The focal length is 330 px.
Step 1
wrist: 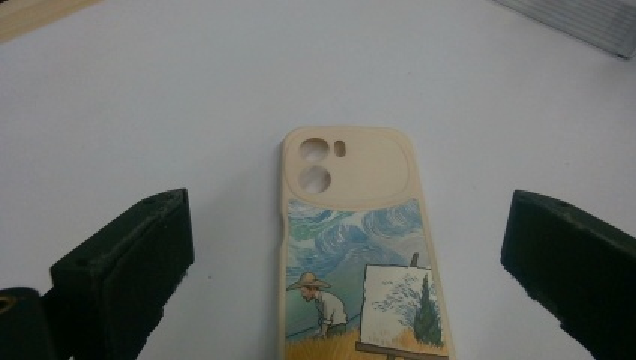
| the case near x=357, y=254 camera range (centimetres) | 17 |
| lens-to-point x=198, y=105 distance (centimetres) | 23 |
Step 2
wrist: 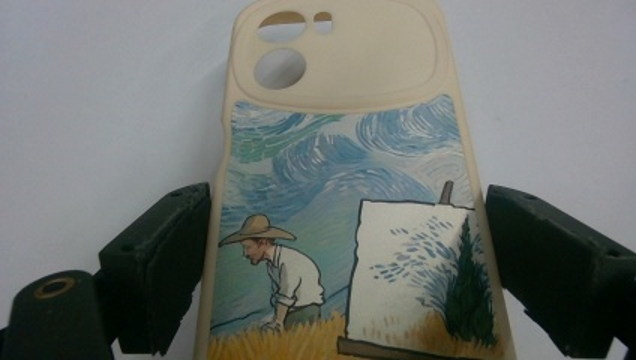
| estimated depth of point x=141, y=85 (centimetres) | 15 |
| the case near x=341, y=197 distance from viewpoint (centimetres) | 8 |
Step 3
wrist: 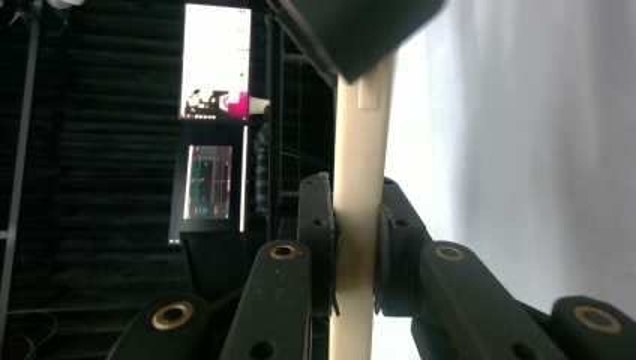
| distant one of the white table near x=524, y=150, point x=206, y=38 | point x=206, y=38 |
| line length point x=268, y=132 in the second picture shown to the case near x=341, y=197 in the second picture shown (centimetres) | 3 |
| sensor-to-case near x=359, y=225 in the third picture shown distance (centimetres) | 9 |
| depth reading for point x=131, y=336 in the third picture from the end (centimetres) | 6 |
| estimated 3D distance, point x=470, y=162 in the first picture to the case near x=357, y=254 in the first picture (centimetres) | 11 |
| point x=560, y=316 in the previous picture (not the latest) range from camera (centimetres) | 7 |
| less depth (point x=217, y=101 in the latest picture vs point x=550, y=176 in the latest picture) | point x=550, y=176 in the latest picture |
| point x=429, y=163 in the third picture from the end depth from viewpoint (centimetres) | 21 |
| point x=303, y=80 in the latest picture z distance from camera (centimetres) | 191 |
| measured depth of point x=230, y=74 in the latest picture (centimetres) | 169 |
